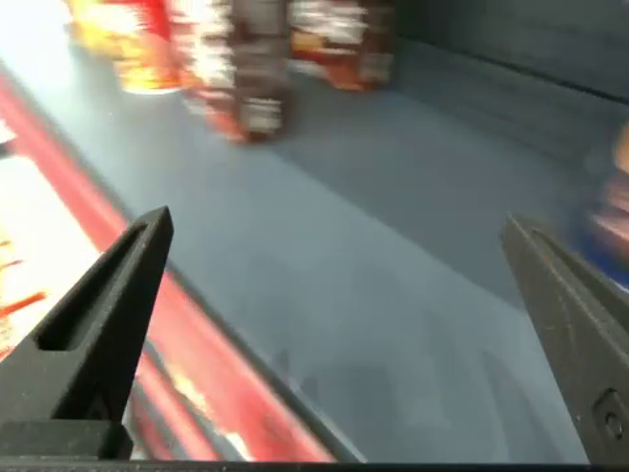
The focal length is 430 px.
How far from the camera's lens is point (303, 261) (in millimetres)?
281

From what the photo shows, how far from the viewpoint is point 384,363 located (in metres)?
0.233

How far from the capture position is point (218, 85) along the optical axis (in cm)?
34.3

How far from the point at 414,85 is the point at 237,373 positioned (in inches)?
12.84

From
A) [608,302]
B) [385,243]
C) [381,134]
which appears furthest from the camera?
[381,134]

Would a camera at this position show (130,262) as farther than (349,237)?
No

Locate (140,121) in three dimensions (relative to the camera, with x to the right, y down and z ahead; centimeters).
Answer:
(-15.9, -10.6, 39.7)

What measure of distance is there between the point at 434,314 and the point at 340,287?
5.7cm

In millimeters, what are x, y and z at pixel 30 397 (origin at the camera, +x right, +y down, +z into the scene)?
(-44, 25, 67)

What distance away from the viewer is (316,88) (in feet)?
1.434

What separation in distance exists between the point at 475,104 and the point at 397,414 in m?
0.291

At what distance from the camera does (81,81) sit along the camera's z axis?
0.454m

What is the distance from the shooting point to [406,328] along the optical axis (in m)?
0.247

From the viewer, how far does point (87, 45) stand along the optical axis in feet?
1.696

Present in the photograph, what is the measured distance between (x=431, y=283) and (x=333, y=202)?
0.094 m

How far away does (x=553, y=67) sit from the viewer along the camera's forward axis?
0.333 m

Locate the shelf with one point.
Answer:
(417, 283)

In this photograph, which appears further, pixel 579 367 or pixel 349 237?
pixel 349 237
